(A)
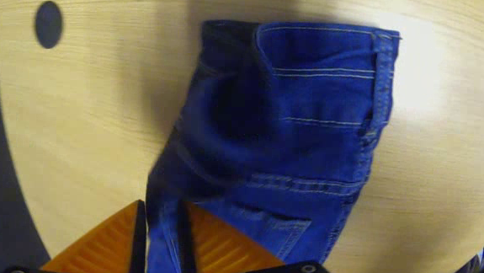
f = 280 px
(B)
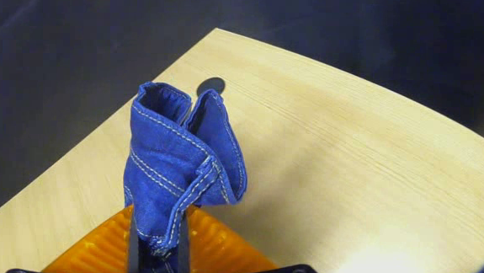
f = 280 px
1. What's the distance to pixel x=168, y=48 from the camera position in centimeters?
~46.3 centimetres
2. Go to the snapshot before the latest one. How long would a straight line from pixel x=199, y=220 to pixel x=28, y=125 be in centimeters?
~32.3 centimetres
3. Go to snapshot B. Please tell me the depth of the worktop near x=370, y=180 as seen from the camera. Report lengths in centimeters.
~27.1 centimetres
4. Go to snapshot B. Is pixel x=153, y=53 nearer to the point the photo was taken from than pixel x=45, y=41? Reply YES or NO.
NO
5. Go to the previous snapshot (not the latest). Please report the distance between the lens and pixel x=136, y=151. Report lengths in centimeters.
~24.6 centimetres
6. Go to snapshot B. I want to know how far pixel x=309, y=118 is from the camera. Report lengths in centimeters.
~34.8 centimetres
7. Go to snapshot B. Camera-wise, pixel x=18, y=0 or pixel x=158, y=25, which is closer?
Pixel x=18, y=0
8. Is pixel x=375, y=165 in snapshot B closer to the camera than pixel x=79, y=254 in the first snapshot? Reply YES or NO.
NO
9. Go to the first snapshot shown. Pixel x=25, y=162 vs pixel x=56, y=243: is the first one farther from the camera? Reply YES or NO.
NO
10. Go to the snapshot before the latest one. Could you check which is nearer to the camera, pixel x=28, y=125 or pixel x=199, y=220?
Pixel x=199, y=220
